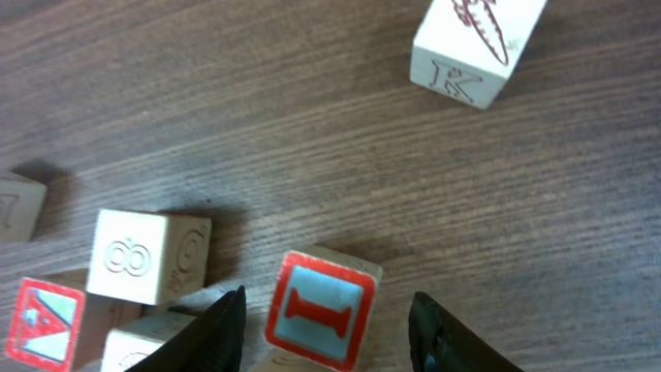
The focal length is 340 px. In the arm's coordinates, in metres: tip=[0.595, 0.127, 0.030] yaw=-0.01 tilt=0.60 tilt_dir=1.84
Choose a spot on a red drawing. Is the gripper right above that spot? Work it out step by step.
Red drawing: pixel (482, 20)
Spot straight below the gripper: (330, 304)
Offset right in the image: about 0.047 m
Offset up in the image: about 0.087 m
Image right, in the arm's axes = (cos(yaw), sin(yaw)) = (cos(-0.01), sin(-0.01)) = (1.000, -0.010)
Image up, in the arm's axes = (-sin(yaw), cos(yaw)) = (0.010, 1.000)
Move = offset right * image right + offset up * image up = 0.047 * (1.000, -0.010) + 0.087 * (0.010, 1.000) = (0.048, 0.087) m
Target = tip + move = (0.595, 0.127) + (0.048, 0.087) = (0.643, 0.214) m
Length of the move = sqrt(0.048^2 + 0.087^2) = 0.099 m
Lined up (within 0.02 m)? 0.099 >= 0.02, so no
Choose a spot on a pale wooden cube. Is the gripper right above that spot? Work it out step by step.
Pale wooden cube: pixel (150, 252)
Spot straight below the gripper: (330, 304)
Offset right in the image: about -0.064 m
Offset up in the image: about 0.013 m
Image right, in the arm's axes = (cos(yaw), sin(yaw)) = (cos(-0.01), sin(-0.01)) = (1.000, -0.010)
Image up, in the arm's axes = (-sin(yaw), cos(yaw)) = (0.010, 1.000)
Move = offset right * image right + offset up * image up = -0.064 * (1.000, -0.010) + 0.013 * (0.010, 1.000) = (-0.064, 0.014) m
Target = tip + move = (0.595, 0.127) + (-0.064, 0.014) = (0.531, 0.141) m
Length of the move = sqrt((-0.064)^2 + 0.014^2) = 0.066 m
Lined up (within 0.02 m)? 0.066 >= 0.02, so no
